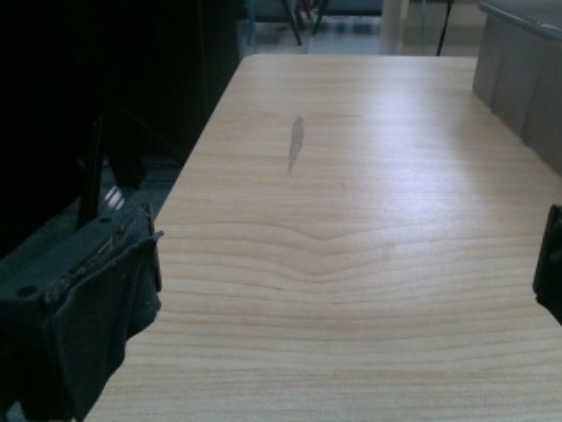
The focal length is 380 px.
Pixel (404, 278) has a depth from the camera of 18.4 cm.
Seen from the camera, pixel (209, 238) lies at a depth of 21.2 cm.
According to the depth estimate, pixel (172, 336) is 16.3 cm from the camera.
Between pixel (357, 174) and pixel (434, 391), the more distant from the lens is pixel (357, 174).
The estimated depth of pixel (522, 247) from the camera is 20.0 cm.
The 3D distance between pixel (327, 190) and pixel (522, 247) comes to 11.7 cm.
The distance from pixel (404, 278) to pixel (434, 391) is 5.7 cm.
